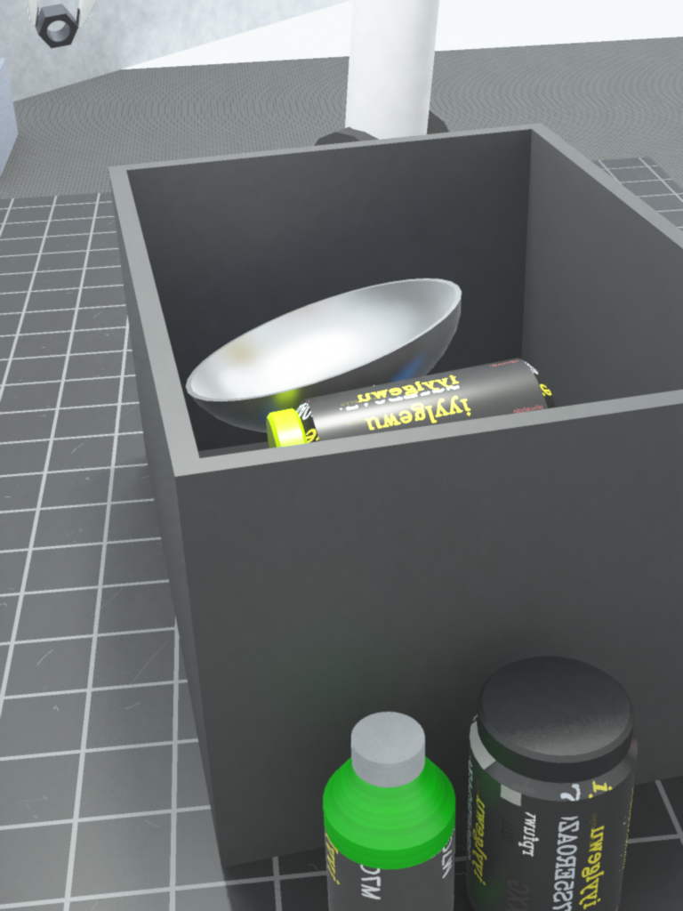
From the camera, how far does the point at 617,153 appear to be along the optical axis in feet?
12.569

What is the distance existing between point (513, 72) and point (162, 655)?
4.315 meters

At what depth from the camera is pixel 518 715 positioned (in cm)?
51.7

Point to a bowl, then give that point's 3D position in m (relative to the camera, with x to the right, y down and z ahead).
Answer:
(329, 350), at (-0.008, -0.066, 0.789)

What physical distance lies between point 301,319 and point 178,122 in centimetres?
367.5

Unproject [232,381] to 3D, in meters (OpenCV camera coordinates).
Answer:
(-0.066, -0.045, 0.765)

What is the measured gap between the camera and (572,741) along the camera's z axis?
0.503 m

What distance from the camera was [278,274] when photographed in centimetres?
87.8

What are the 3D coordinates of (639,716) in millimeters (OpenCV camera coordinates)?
(146, 127, 614)

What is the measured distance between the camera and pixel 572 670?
0.540 meters

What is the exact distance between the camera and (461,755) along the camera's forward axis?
60.0 cm

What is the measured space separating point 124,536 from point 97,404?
0.195 metres

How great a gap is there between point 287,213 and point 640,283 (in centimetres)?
25.4

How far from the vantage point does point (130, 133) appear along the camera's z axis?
13.717ft

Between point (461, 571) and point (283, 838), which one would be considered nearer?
point (461, 571)

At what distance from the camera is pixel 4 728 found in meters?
0.690

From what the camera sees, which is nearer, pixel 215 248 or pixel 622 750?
pixel 622 750
